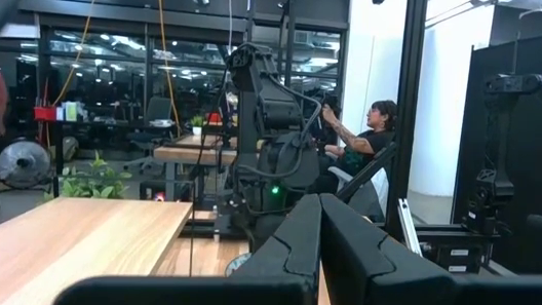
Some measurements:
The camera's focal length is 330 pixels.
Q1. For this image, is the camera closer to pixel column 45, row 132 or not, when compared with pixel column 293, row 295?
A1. no

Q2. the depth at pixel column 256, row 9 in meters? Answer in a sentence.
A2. In this image, the depth of pixel column 256, row 9 is roughly 4.31 metres.

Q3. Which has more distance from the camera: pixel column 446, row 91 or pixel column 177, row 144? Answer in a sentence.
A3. Between pixel column 177, row 144 and pixel column 446, row 91, the greater distance from the camera belongs to pixel column 446, row 91.

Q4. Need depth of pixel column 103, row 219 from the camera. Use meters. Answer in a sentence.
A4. The distance between the lens and pixel column 103, row 219 is 0.43 metres.

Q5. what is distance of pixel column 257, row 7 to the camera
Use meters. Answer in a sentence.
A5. The camera sees pixel column 257, row 7 at a depth of 4.31 metres.

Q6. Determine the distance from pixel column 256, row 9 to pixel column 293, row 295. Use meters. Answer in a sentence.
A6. Taking depth into account, pixel column 256, row 9 and pixel column 293, row 295 are 4.67 metres apart.

